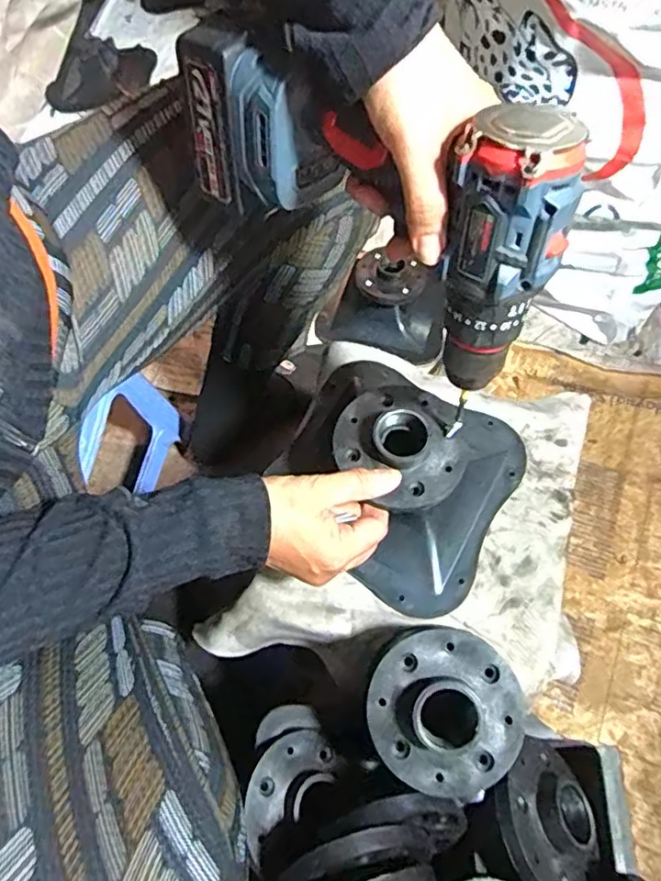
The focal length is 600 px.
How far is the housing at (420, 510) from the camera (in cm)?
45.6
